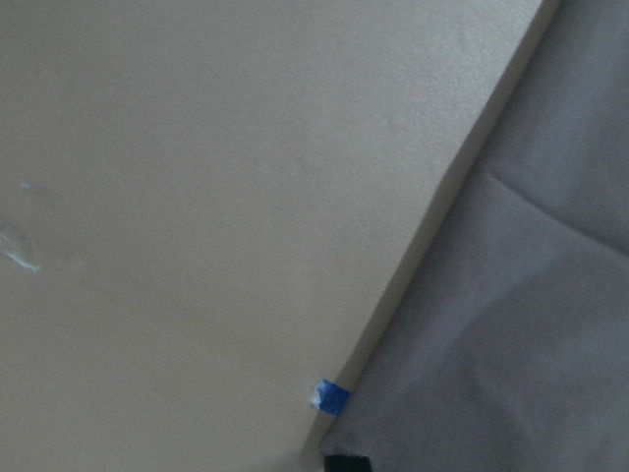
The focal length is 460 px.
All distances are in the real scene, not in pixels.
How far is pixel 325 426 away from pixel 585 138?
0.150 meters

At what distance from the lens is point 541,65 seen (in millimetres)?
174

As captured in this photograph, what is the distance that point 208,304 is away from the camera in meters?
0.149

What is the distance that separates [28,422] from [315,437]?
3.64 inches

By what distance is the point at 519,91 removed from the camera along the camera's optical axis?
17.3 cm

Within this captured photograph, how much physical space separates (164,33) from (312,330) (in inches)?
4.17

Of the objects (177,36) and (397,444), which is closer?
(177,36)

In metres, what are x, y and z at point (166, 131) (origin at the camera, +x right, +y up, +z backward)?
(-0.045, 0.033, -0.140)

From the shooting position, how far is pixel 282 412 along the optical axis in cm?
16.0

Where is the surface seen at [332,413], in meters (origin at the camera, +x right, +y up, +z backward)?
(0.006, -0.063, -0.166)

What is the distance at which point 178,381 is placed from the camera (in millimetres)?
149

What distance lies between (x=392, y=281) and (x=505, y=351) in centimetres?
5.6

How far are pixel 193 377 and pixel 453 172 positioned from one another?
0.382 feet

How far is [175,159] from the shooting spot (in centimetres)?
14.2

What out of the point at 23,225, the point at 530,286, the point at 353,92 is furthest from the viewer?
the point at 530,286

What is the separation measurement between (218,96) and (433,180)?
0.081 m

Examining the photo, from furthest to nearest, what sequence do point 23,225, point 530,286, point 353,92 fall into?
1. point 530,286
2. point 353,92
3. point 23,225

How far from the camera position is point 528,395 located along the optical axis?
0.604 feet

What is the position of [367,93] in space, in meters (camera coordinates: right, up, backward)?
(0.018, 0.050, -0.156)

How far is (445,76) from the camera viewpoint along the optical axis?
164mm

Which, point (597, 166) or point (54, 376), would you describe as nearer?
point (54, 376)

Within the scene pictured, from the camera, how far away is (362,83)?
15.6 cm

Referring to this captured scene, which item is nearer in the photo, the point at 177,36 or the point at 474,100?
the point at 177,36
